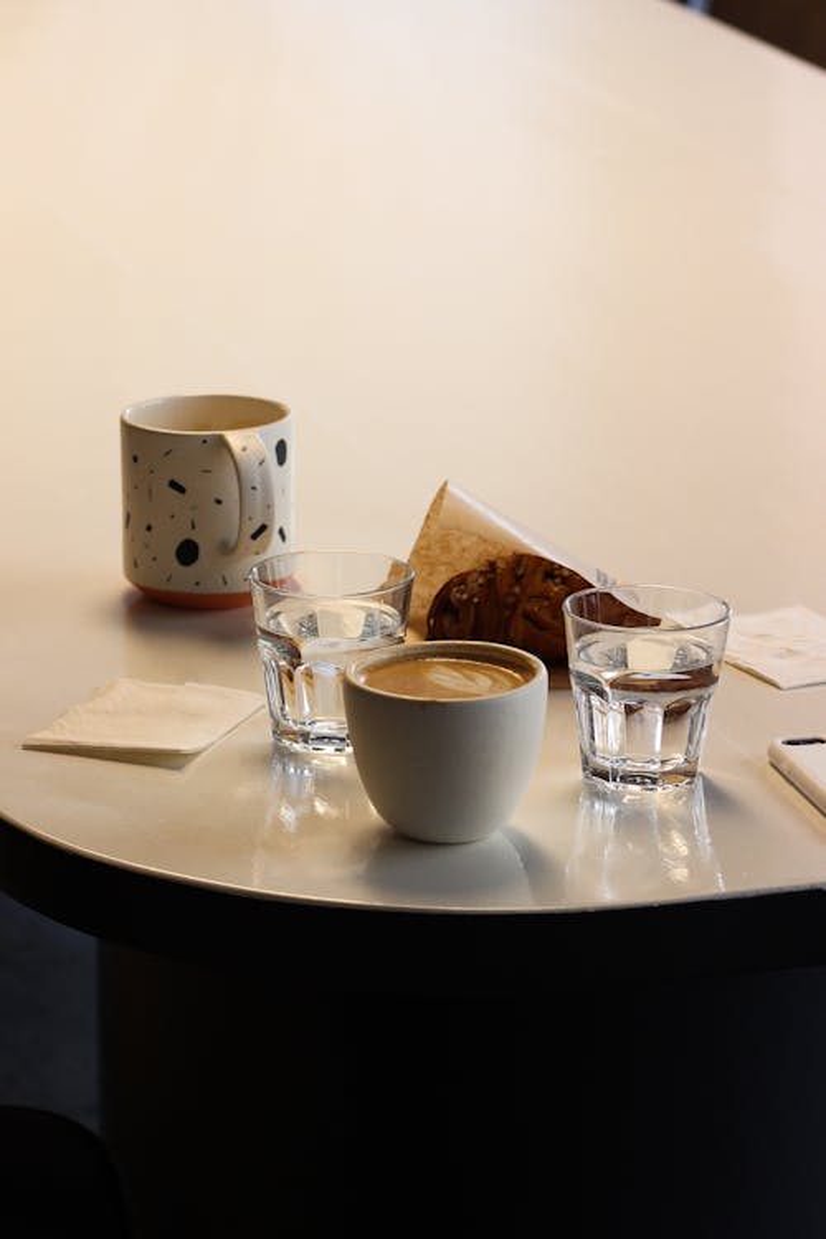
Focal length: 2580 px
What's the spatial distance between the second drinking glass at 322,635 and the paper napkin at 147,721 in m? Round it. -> 0.1
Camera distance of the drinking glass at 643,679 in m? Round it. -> 1.2
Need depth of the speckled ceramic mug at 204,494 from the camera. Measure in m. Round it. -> 1.4
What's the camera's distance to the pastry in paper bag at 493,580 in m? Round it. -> 1.4
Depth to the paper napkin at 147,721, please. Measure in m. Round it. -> 1.3
